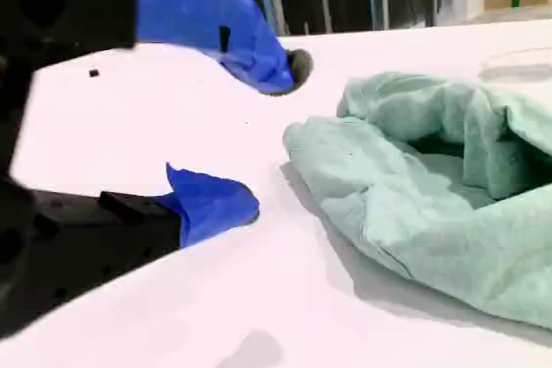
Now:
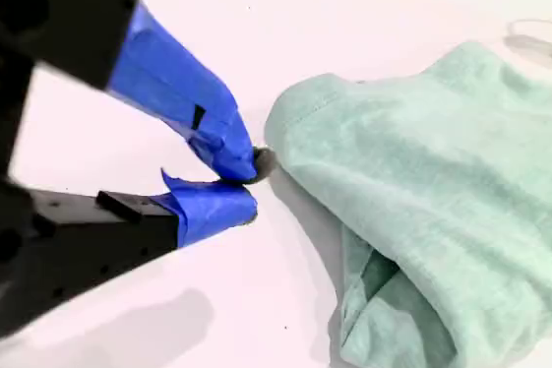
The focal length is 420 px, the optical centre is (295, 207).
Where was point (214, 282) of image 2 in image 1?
[290, 354]
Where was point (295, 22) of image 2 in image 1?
[294, 116]
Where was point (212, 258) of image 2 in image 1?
[280, 329]
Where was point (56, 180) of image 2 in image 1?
[110, 297]
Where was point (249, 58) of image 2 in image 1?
[263, 152]
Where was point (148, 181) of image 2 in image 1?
[197, 274]
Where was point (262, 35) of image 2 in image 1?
[269, 133]
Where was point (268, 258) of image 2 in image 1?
[340, 314]
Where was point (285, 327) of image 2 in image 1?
out of view
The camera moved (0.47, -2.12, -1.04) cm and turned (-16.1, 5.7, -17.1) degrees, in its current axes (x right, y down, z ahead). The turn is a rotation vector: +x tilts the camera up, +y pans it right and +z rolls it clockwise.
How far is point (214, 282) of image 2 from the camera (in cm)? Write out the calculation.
Match in image 1: (290, 354)
Lens distortion: too large to triangulate
Estimated depth ≈ 14.7 cm
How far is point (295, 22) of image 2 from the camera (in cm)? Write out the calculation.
Match in image 1: (294, 116)
Lens distortion: too large to triangulate
Estimated depth ≈ 30.3 cm
